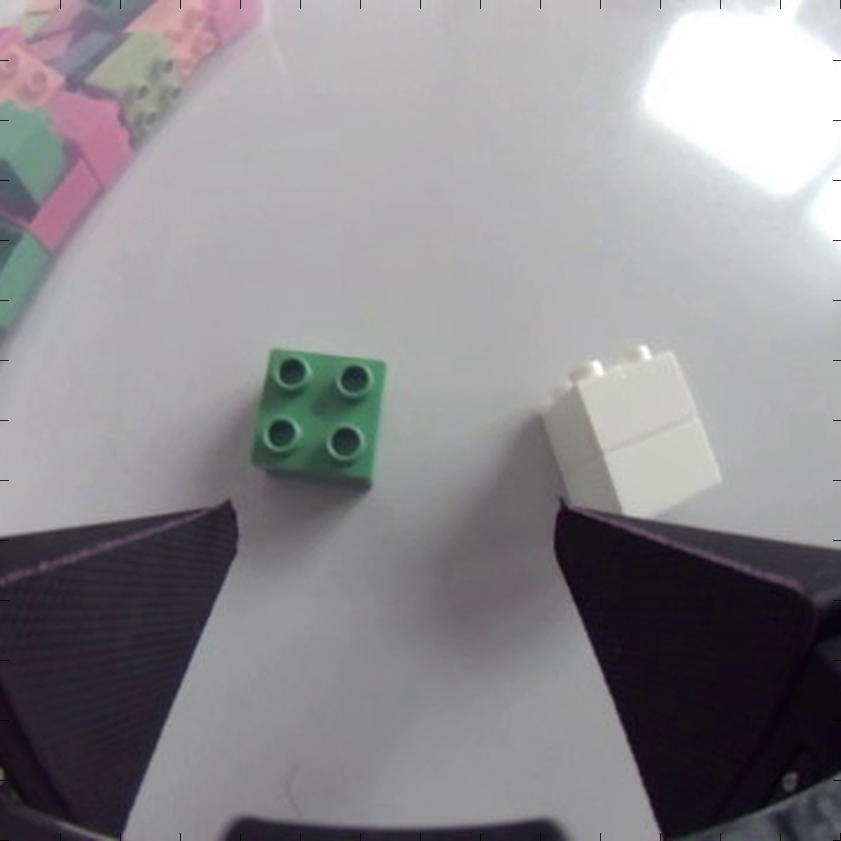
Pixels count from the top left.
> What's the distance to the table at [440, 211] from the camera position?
Approximately 6.9 inches.
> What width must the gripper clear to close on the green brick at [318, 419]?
Approximately 1.2 inches.
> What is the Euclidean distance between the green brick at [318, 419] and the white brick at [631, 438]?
Approximately 3.1 inches.
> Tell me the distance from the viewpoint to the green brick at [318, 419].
Approximately 5.2 inches.
